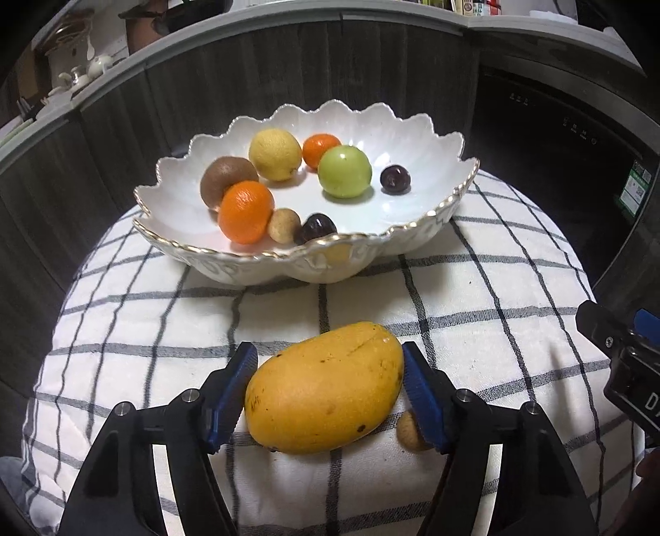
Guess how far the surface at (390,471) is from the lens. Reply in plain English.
The surface at (390,471) has a depth from the camera of 9.5cm.

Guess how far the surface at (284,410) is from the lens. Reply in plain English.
The surface at (284,410) has a depth from the camera of 8.1cm.

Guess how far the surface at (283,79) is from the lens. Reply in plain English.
The surface at (283,79) has a depth from the camera of 54.0cm.

